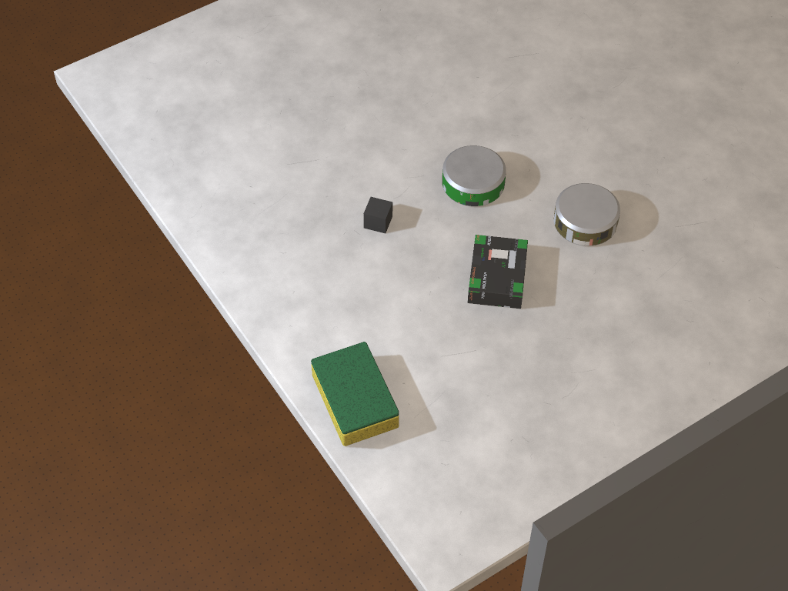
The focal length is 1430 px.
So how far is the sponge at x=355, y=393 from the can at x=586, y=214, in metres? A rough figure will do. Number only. 0.4
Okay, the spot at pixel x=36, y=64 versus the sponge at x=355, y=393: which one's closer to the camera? sponge at x=355, y=393
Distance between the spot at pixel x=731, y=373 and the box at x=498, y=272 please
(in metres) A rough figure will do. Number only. 0.3
